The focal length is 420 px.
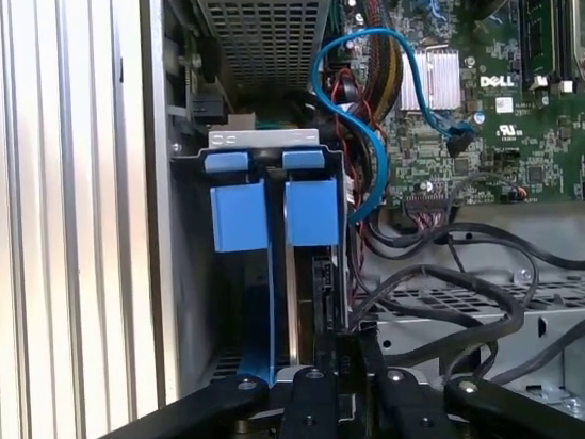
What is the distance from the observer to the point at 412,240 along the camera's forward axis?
29.9cm

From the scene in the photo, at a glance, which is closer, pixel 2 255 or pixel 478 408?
pixel 478 408

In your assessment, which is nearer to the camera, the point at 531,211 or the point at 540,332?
the point at 540,332

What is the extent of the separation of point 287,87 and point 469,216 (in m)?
0.168

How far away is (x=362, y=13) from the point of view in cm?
24.5

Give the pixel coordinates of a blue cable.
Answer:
[378, 152]

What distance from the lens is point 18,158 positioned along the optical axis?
316 millimetres

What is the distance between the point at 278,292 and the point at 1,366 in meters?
0.247

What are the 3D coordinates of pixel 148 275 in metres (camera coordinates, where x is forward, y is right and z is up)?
(0.321, -0.108, -0.042)

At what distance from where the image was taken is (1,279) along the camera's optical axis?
31.5cm

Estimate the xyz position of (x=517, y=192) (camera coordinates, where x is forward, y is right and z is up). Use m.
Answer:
(0.295, 0.162, 0.020)

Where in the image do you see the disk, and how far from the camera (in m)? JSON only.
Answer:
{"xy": [314, 211], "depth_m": 0.170}

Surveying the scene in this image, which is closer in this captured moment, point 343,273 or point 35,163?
point 343,273

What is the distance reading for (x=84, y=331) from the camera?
1.045 feet

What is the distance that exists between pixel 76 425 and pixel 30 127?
224 mm

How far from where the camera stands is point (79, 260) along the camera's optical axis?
31.9cm

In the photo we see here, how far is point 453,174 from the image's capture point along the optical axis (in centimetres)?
30.8

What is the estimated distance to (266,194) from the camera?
175mm

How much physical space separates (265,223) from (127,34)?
23.7cm
